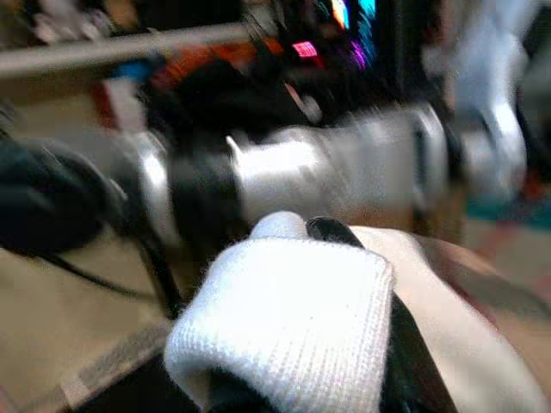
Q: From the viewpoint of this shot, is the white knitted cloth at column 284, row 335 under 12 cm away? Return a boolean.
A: true
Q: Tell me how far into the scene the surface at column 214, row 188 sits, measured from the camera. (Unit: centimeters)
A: 20.0 cm
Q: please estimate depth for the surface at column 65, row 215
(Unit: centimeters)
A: 19.0 cm
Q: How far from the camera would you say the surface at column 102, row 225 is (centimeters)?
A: 19.7 cm
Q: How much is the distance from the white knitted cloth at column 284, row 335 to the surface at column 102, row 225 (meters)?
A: 0.176 m
